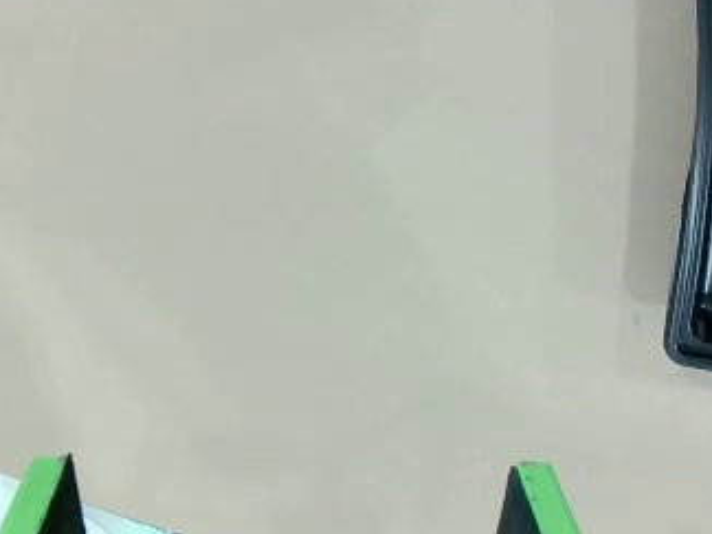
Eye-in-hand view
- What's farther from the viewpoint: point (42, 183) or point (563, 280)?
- Point (42, 183).
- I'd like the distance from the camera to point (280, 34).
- 32.5 centimetres.
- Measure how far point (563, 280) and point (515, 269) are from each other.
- 2.1 centimetres.
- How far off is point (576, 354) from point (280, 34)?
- 18.7 centimetres.
